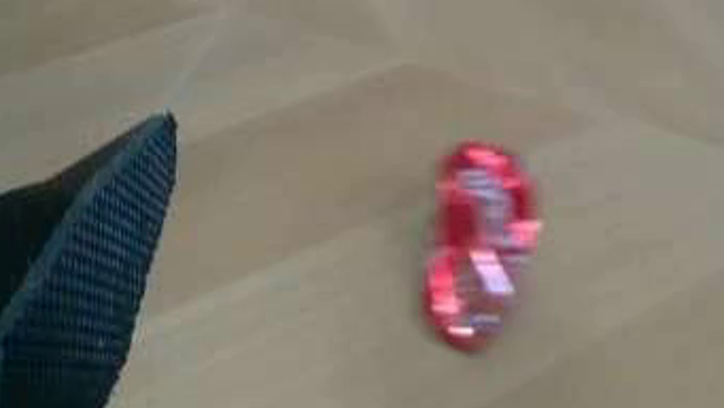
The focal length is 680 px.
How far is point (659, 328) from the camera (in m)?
0.484
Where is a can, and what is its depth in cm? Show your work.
Position in the image: (478, 243)
Opposite edges: (432, 241), (529, 253)
Apparent size = √((529 - 432)² + (253 - 241)²) = 98 px
True size ≈ 7.0 cm
Distance = focal length × true size / apparent size = 680 × 7.0 / 98 = 48.6 cm
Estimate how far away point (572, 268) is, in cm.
51.7
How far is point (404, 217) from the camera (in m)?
0.547
